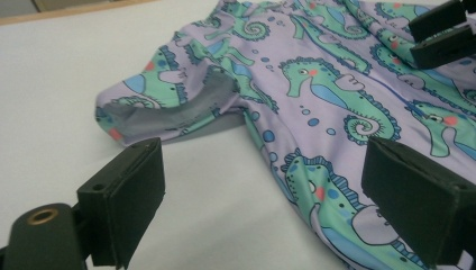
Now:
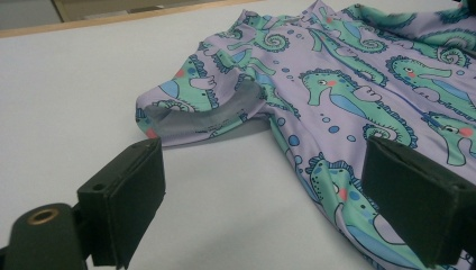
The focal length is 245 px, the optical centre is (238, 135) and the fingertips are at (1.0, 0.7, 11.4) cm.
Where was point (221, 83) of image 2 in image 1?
[192, 76]
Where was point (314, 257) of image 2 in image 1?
[288, 263]
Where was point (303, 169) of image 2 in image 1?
[278, 167]
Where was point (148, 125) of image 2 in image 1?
[112, 124]
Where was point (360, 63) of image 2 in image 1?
[344, 50]
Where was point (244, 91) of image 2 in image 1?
[217, 84]
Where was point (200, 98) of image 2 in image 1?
[168, 93]
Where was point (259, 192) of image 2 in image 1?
[231, 194]
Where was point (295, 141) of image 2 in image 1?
[270, 136]
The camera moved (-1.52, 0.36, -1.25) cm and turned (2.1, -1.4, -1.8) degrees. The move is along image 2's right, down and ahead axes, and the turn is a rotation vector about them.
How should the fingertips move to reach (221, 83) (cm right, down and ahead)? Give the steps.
Same point in image 1: (192, 76)
Lens distortion: small
Corrected for the turn = (192, 76) rotated by (-2.1, 1.4, 1.8) degrees = (200, 84)
Shift in x = 200 - 221 = -21 px
Pixels from centre = 200 - 238 = -38 px
Depth = (focal length * move right - pixels from centre * move ahead) / shift = (245 * (-1.52) - (-38) * (-1.25)) / (-21) = (-372.4 - 47.5) / (-21) = -419.9 / (-21) = 20.0 cm
Right of the camera = (x - centre x) * depth / focal length = (221 - 238) * 20.0 / 245 = -1.4 cm
Down from the camera = (y - centre y) * depth / focal length = (83 - 135) * 20.0 / 245 = -4.2 cm
From the fingertips = (right, down, depth) - fingertips = (-1.4, -4.2, 20.0) - (1.0, 0.7, 11.4) = (-2.4, -4.9, 8.6) cm
If I closed now, would that point be between the fingertips? no
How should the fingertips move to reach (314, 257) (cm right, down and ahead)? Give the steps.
Same point in image 1: (288, 263)
Lens distortion: small
Corrected for the turn = (288, 263) rotated by (-2.1, 1.4, 1.8) degrees = (291, 277)
Shift in x = 291 - 314 = -23 px
Pixels from centre = 291 - 238 = 53 px
Depth = (focal length * move right - pixels from centre * move ahead) / shift = (245 * (-1.52) - 53 * (-1.25)) / (-23) = (-372.4 - (-66.25)) / (-23) = -306.15 / (-23) = 13.3 cm
Right of the camera = (x - centre x) * depth / focal length = (314 - 238) * 13.3 / 245 = 4.1 cm
Down from the camera = (y - centre y) * depth / focal length = (257 - 135) * 13.3 / 245 = 6.6 cm
From the fingertips = (right, down, depth) - fingertips = (4.1, 6.6, 13.3) - (1.0, 0.7, 11.4) = (3.1, 5.9, 1.9) cm
If I closed now, would that point be between the fingertips? no
